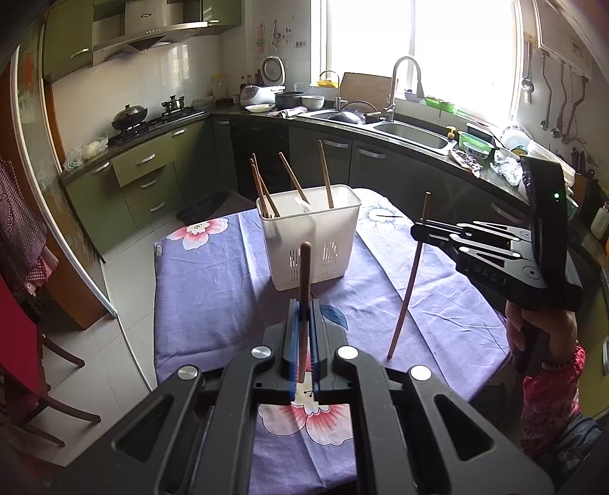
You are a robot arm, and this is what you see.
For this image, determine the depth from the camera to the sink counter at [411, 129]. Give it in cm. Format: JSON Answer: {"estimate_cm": 107.1}
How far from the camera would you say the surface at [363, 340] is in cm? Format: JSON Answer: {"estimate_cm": 33.0}
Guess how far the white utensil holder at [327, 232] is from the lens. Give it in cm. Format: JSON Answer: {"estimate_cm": 33.3}
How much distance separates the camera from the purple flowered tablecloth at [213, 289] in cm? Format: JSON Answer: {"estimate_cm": 40.4}
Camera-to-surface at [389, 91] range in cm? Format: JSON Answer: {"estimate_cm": 110.6}
